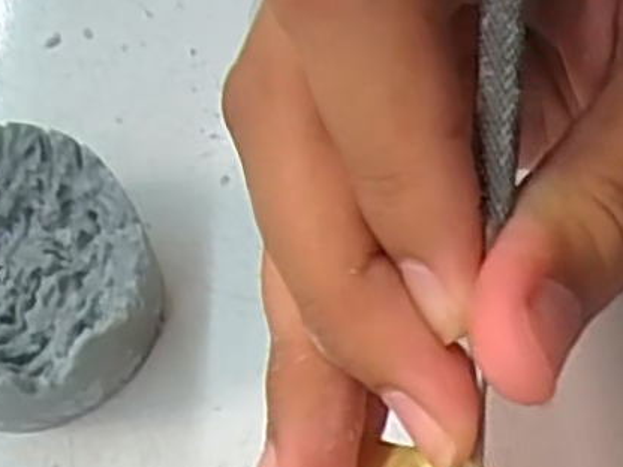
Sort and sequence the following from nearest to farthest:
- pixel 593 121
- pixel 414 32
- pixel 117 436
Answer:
pixel 414 32, pixel 593 121, pixel 117 436

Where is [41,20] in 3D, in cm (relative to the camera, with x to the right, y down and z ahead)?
(-6.4, -5.1, 22.4)

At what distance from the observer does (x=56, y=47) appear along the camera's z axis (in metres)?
0.22

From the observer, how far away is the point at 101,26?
22.4 centimetres

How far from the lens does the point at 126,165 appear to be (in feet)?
0.68

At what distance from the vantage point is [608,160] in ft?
0.38

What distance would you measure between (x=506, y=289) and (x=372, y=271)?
0.61 inches

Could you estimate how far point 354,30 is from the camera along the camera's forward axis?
10.0cm

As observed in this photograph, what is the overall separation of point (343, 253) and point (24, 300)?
93 mm

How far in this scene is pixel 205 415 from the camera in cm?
18.5

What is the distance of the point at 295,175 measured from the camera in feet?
0.38

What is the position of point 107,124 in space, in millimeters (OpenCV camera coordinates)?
(-46, -24, 213)

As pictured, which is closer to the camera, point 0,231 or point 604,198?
point 604,198

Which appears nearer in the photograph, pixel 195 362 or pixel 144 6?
pixel 195 362

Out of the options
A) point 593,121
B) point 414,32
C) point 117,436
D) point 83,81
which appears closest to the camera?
point 414,32

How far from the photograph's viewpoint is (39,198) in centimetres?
18.7

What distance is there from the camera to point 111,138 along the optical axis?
21.1 cm

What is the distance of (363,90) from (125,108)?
12.4 centimetres

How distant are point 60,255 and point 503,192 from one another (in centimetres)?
10.6

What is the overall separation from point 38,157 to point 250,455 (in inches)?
2.73

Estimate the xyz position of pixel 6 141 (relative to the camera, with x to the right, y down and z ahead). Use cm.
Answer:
(-5.8, -1.7, 18.0)
